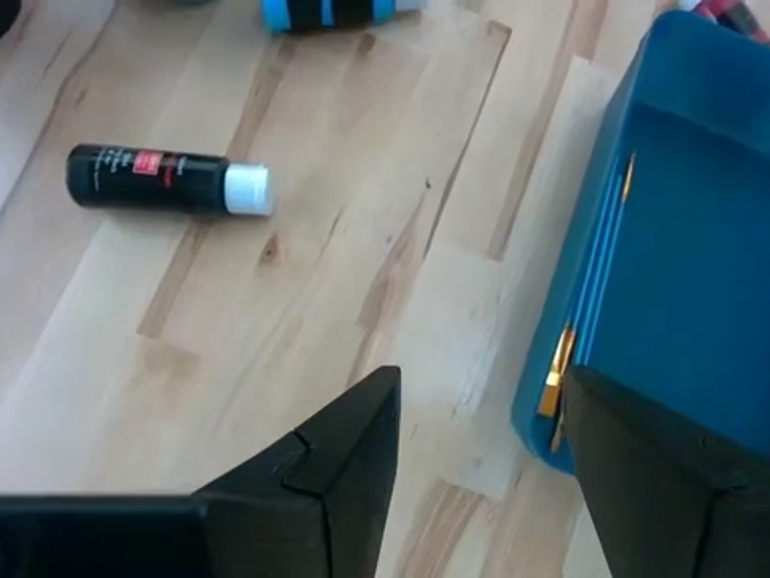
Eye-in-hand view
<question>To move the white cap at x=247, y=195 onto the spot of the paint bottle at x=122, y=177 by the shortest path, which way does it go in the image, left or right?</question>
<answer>left</answer>
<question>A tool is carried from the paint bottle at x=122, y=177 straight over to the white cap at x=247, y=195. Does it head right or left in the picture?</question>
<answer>right</answer>
